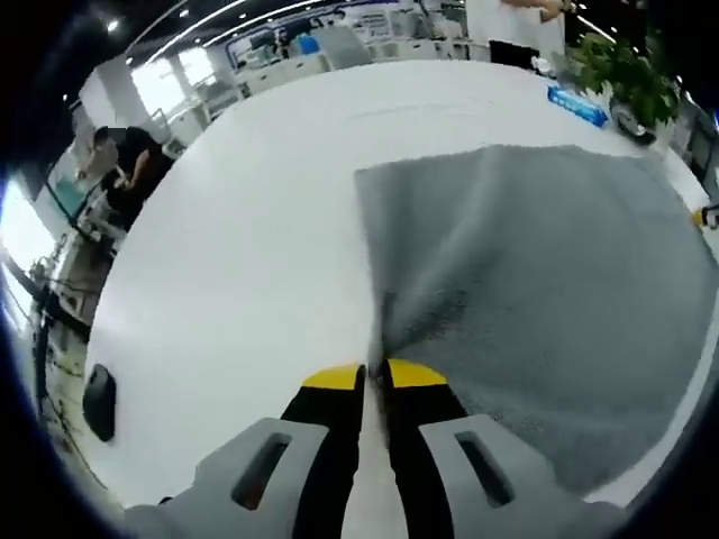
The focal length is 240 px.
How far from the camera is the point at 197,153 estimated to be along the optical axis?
42.2 centimetres

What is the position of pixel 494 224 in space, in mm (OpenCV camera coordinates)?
(86, -26, 145)

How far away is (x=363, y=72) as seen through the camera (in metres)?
0.585

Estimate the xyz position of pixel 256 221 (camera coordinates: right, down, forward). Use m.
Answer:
(-0.108, -0.038, 0.210)

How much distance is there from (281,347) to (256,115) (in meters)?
0.593

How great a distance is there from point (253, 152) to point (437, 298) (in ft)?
1.149

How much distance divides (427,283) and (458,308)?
24 mm

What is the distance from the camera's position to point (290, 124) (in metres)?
0.361

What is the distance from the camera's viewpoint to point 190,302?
0.167 metres

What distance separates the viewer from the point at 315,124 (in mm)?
336

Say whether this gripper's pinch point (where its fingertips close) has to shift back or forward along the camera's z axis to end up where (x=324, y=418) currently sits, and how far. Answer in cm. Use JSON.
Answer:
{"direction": "back", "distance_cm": 5.9}

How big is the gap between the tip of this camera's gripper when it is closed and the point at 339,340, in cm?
1.8

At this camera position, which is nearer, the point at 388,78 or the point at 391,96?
the point at 391,96

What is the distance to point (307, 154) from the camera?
27.2 centimetres

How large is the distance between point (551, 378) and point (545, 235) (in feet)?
0.312

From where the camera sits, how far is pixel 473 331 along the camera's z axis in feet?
0.387

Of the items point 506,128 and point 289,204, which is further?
point 506,128

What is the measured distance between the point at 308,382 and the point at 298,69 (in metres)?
2.608

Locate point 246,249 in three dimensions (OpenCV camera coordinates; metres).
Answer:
(-0.107, -0.010, 0.191)

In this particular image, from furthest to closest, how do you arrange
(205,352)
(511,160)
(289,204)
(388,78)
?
1. (388,78)
2. (289,204)
3. (511,160)
4. (205,352)

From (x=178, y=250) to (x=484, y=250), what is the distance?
304 millimetres

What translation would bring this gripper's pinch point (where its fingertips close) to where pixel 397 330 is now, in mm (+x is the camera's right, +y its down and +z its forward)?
(18, -12, 4)

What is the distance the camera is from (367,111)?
0.334 metres

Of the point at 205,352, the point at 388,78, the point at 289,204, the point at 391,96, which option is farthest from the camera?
the point at 388,78

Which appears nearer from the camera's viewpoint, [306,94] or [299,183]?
[299,183]

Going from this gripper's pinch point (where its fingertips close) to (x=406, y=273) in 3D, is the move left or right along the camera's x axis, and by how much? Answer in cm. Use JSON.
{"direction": "right", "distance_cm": 2.6}

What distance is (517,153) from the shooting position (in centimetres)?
17.3
